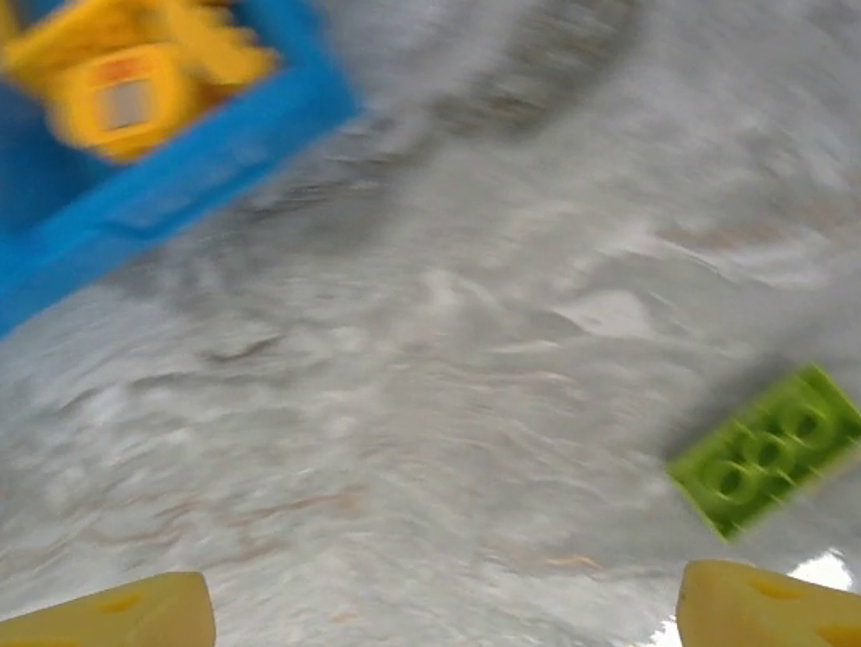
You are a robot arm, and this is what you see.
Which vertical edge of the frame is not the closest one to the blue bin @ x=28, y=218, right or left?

Right

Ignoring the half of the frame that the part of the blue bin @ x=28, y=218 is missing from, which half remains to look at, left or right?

Left

